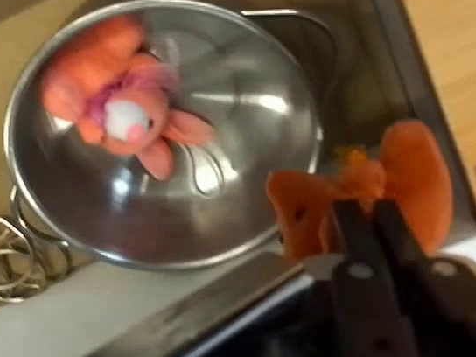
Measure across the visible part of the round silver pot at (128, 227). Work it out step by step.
Actual span ≈ 12.1 cm
Opposite edges: (4, 133), (323, 133)
Span in pixels = 323 - 4 = 319 px
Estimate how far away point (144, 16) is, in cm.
25.6
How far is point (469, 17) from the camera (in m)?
0.183
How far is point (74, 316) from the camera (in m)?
0.296
